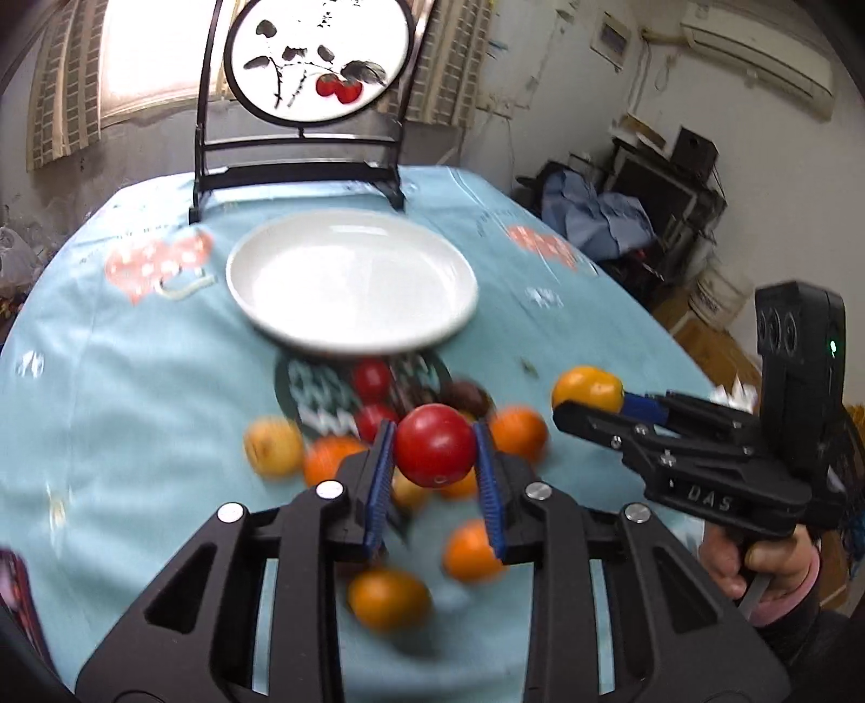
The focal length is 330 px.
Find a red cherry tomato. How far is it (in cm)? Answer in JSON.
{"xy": [433, 443], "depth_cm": 11.2}
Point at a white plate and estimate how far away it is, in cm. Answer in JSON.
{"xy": [331, 282], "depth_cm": 33.1}
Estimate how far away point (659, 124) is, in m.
1.072
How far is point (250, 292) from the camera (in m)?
0.280
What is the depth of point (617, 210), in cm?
114.1
